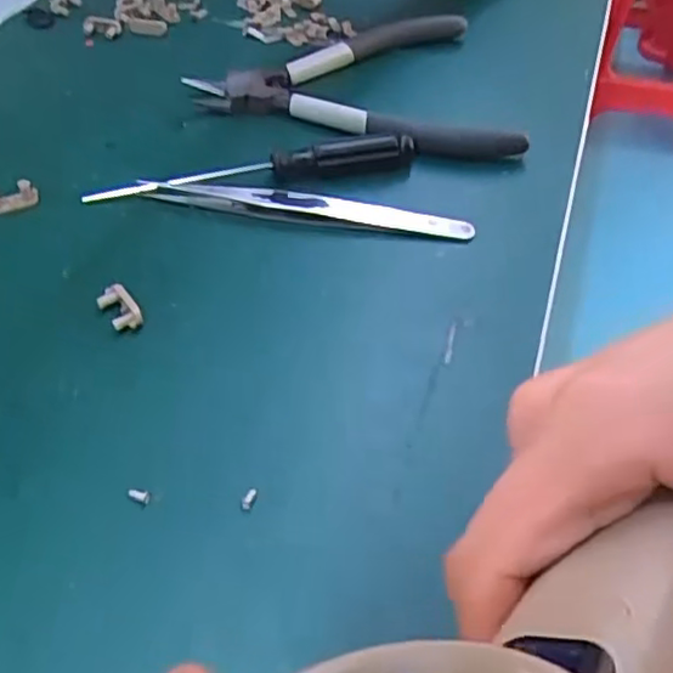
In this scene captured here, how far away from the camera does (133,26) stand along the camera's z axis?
386 millimetres

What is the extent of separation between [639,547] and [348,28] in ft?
1.056

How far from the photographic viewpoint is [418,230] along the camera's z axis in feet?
0.957

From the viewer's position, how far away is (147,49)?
37.7 cm

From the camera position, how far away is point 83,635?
205 millimetres

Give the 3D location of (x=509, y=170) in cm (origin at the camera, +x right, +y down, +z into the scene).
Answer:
(7.6, -7.3, 32.8)

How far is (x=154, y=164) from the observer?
313 millimetres

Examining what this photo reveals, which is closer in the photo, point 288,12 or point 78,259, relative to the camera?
point 78,259

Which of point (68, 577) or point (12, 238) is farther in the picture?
point (12, 238)

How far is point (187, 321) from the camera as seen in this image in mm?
260

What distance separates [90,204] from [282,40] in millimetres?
154

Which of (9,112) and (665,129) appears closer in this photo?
(9,112)

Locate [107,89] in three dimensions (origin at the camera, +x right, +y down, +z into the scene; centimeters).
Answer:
(-10.8, -11.6, 35.2)

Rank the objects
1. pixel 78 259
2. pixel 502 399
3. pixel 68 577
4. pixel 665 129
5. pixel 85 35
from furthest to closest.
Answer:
pixel 665 129
pixel 85 35
pixel 78 259
pixel 502 399
pixel 68 577

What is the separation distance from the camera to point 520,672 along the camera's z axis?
107 millimetres

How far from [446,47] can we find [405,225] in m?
0.148

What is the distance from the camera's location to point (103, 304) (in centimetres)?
25.8

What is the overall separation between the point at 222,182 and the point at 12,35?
16.5 centimetres

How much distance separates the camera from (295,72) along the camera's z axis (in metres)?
0.361

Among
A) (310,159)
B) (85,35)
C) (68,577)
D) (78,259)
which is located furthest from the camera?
(85,35)

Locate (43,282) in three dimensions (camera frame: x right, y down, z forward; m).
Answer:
(-0.104, -0.019, 0.269)

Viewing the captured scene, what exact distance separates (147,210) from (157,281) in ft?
0.134
